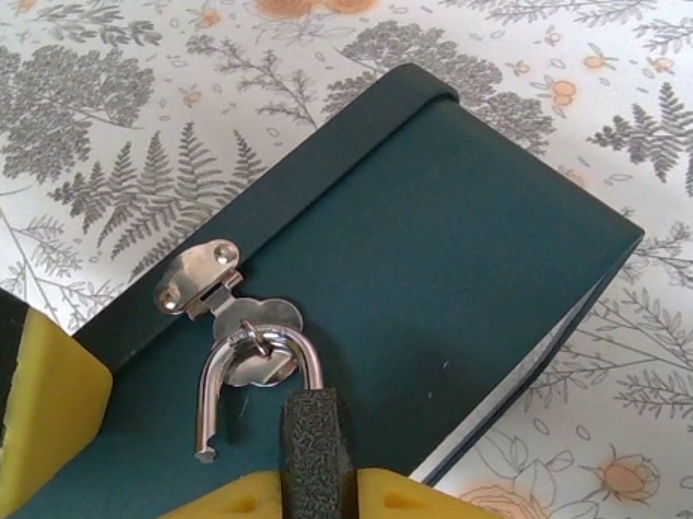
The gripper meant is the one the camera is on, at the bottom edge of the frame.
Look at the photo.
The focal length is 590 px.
### Q: Based on the wrist camera image, which vertical direction must the end effector shift to point directly at the padlock @ [317, 467]? Format: JSON
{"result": "up"}

### Tell me how the hand must move, in its own frame, to be at the hasp @ [200, 279]. I need it in cm. Format: JSON Use signs: + is left and down and forward.
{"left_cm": 2.6, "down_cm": -1.4, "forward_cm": 5.3}

